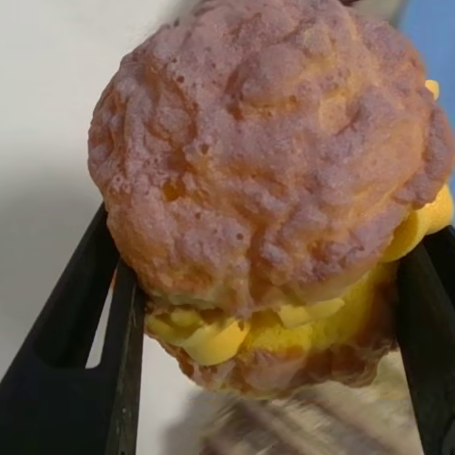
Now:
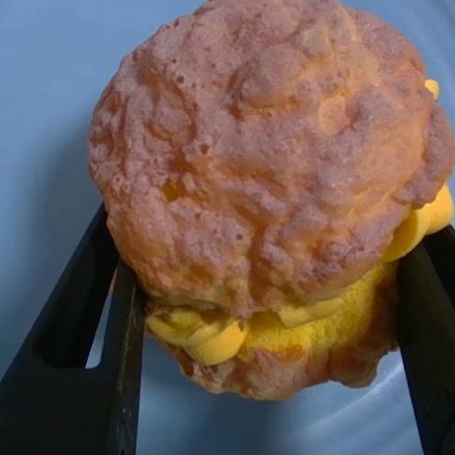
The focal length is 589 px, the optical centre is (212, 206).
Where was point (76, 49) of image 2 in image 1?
out of view
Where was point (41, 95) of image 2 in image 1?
out of view
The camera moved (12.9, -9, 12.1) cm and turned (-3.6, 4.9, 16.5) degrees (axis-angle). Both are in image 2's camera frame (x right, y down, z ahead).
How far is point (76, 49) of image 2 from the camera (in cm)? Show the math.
In image 1: out of view, so can't triangulate
Depth ≈ 15.6 cm
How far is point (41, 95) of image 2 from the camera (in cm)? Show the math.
In image 1: out of view, so can't triangulate
Depth ≈ 15.3 cm
